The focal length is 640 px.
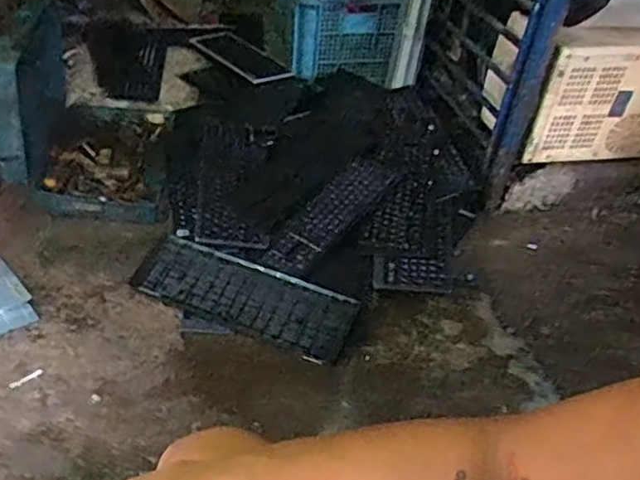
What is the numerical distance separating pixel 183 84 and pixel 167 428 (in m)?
1.257

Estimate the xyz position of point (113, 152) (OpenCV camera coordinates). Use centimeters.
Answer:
(-49.5, -20.8, 151.2)

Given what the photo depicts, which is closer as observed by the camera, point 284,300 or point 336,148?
point 284,300

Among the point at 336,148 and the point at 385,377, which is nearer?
the point at 385,377

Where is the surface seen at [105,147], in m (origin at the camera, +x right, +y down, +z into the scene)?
(-0.521, -0.224, 1.529)

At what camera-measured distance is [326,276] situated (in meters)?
1.305

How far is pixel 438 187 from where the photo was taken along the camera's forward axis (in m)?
1.554

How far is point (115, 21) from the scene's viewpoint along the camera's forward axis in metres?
2.158

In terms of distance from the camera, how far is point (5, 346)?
43.46 inches

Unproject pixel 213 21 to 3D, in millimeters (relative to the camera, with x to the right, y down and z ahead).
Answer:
(-372, -744, 2247)

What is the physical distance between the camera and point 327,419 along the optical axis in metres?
1.073

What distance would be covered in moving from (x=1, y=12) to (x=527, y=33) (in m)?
1.213

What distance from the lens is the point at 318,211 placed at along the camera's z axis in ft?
4.828

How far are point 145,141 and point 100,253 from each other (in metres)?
0.355

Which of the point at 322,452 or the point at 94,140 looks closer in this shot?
the point at 322,452

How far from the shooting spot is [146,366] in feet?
3.639

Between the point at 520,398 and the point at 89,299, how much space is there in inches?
32.56

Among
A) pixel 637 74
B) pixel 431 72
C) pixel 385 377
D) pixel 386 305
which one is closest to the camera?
pixel 385 377

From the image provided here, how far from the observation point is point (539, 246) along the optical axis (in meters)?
1.542

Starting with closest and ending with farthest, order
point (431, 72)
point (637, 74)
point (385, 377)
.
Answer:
1. point (385, 377)
2. point (637, 74)
3. point (431, 72)

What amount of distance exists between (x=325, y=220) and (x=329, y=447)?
106.7cm

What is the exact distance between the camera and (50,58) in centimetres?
177.5

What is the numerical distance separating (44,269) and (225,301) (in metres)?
0.407
